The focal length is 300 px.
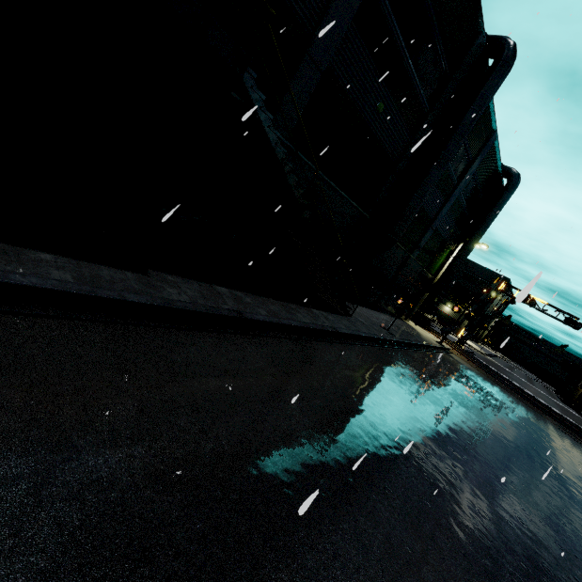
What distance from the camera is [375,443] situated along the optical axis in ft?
20.7

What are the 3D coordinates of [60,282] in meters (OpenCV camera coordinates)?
(-3.70, -0.13, 4.89)

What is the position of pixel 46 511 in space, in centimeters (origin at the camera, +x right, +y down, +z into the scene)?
(-201, 182, 252)

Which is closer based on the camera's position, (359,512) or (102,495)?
(102,495)

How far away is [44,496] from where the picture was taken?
2604 mm

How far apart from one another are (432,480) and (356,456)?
6.70 ft

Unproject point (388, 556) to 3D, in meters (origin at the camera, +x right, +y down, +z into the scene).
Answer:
(1.28, 3.47, 3.95)

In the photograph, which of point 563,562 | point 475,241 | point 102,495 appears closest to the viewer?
point 102,495

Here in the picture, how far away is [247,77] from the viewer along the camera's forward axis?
21.3ft

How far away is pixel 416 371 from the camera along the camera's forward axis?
13.9 m

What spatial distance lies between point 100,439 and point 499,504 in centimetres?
836

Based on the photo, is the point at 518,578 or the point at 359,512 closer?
the point at 359,512

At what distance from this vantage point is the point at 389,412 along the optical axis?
8.13 meters

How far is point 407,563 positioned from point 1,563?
4377 mm

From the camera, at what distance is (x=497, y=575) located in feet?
15.5

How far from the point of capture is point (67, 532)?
8.13 ft

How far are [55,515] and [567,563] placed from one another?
30.2 feet

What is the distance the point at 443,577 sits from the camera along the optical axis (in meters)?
4.11

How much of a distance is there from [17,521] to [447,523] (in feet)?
19.8

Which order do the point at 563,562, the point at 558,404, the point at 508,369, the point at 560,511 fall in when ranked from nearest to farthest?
the point at 563,562 → the point at 560,511 → the point at 558,404 → the point at 508,369

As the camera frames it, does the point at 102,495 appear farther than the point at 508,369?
No

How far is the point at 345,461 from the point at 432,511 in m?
1.77

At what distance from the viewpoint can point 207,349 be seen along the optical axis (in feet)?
19.8
